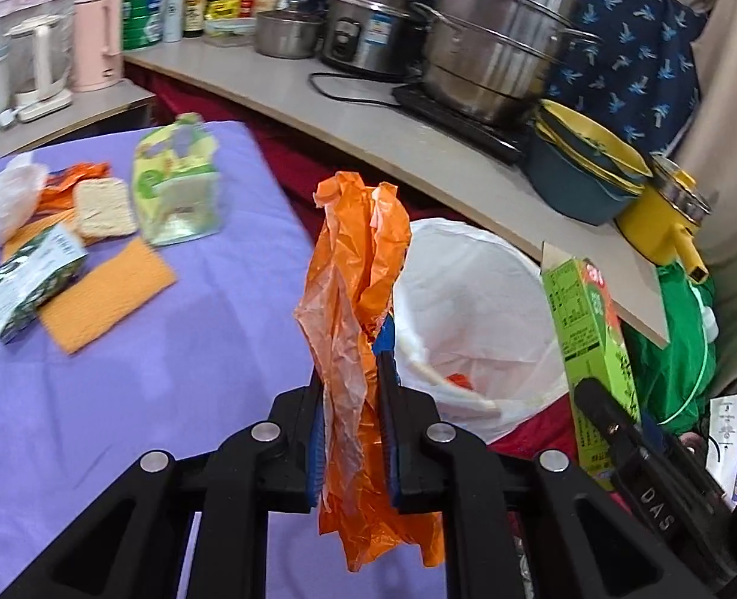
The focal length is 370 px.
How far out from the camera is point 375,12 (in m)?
0.633

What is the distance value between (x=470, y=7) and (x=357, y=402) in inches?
25.94

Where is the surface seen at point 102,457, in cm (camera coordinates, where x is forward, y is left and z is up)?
(19.5, 18.6, -11.9)

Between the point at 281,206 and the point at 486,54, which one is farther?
the point at 486,54

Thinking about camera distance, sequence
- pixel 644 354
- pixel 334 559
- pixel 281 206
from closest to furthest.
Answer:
pixel 334 559, pixel 281 206, pixel 644 354

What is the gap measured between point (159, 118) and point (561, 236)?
869 millimetres

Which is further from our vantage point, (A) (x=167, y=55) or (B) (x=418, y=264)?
(A) (x=167, y=55)

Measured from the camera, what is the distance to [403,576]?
20.8 centimetres

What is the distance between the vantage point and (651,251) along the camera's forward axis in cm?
54.1

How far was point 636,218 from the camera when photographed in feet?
1.781

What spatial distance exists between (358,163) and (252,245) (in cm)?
33.2

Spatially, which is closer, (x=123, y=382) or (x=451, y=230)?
(x=123, y=382)

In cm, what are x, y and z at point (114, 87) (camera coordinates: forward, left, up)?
(62.3, 61.6, 50.0)

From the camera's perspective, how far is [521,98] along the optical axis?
1.843ft

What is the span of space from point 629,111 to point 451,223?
63.6cm

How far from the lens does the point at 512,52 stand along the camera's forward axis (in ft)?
1.601

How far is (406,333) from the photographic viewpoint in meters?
0.311

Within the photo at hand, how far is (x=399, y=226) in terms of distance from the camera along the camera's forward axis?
11.0 centimetres

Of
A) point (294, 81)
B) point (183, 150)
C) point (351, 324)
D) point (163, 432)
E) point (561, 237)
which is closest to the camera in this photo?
point (351, 324)

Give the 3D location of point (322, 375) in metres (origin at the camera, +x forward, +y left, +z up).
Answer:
(0.100, 0.012, -0.021)

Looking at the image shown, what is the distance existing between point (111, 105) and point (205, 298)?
62.4 centimetres

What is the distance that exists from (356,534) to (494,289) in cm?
42.5

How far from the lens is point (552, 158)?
505 millimetres
